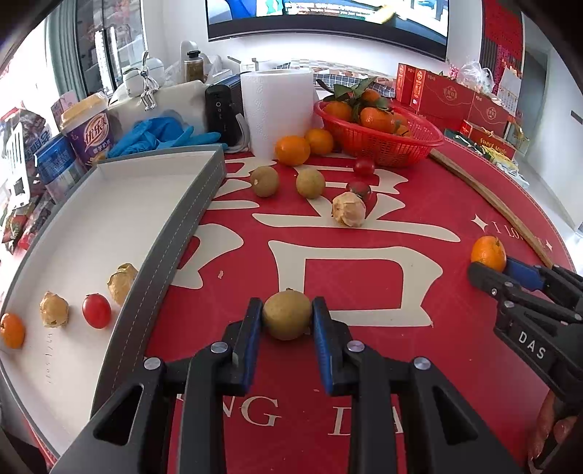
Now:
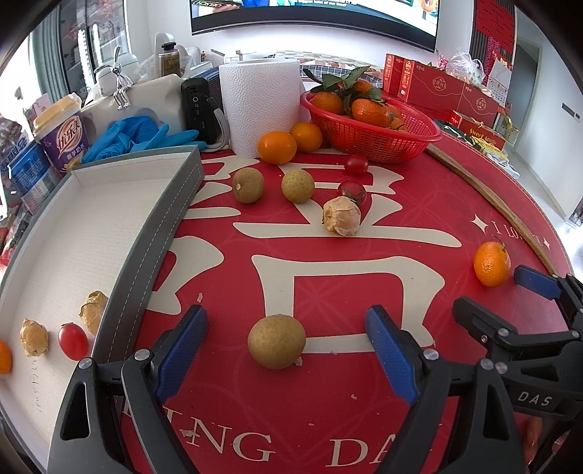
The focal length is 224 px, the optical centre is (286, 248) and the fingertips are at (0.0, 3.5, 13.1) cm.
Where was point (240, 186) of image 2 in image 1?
[258, 181]
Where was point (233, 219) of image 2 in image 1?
[252, 210]
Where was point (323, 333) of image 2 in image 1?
[329, 307]
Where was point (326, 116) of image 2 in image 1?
[337, 123]
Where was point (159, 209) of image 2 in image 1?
[185, 200]
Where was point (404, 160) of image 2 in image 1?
[409, 164]
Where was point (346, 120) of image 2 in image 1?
[355, 126]
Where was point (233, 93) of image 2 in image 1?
[253, 100]
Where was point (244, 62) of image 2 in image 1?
[263, 72]
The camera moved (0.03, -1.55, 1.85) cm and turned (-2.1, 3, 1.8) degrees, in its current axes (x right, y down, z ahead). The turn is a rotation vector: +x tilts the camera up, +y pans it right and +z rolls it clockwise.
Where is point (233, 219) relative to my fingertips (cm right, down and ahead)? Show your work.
In image 1: (252, 210)
Lens distortion: small
Corrected for the turn = (252, 210) rotated by (2.1, -3, -1.8) degrees = (238, 202)
Disparity in y = 202 - 219 = -17 px
Pixels from centre = 202 - 248 = -46 px
Depth = (focal length * move down - pixels from centre * move ahead) / disparity = (224 * (-1.55) - (-46) * 1.85) / (-17) = (-347.2 - (-85.1)) / (-17) = -262.1 / (-17) = 15.4 cm
Right of the camera = (x - centre x) * depth / focal length = (233 - 286) * 15.4 / 224 = -3.6 cm
Down from the camera = (y - centre y) * depth / focal length = (219 - 248) * 15.4 / 224 = -2.0 cm
Offset = (right, down, depth) - fingertips = (-3.6, -2.0, 15.4) - (0.0, 3.5, 13.1) = (-3.6, -5.5, 2.3) cm
Between the fingers? no
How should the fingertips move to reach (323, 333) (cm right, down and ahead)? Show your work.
In image 1: (329, 307)
Lens distortion: too large to triangulate
Depth: about 11.2 cm
Right of the camera: about 2.0 cm
Down from the camera: about 4.5 cm
Offset = (right, down, depth) - fingertips = (2.0, 4.5, 11.2) - (0.0, 3.5, 13.1) = (2.0, 1.0, -1.9) cm
Between the fingers? yes
